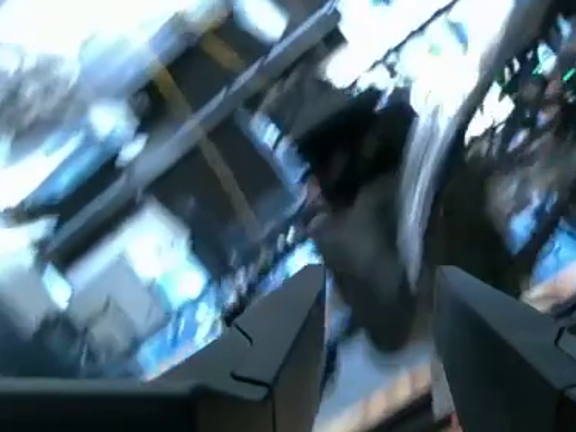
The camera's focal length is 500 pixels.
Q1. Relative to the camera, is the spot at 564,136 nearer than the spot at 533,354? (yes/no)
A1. No.

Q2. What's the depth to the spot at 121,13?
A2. Around 3.54m.

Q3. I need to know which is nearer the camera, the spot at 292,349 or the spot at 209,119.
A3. The spot at 292,349.

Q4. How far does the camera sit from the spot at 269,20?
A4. Around 3.75m.

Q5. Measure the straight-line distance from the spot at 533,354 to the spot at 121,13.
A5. Around 3.94m.

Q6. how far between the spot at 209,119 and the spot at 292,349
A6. Around 4.18m.

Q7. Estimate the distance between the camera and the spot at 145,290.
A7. Around 4.28m.

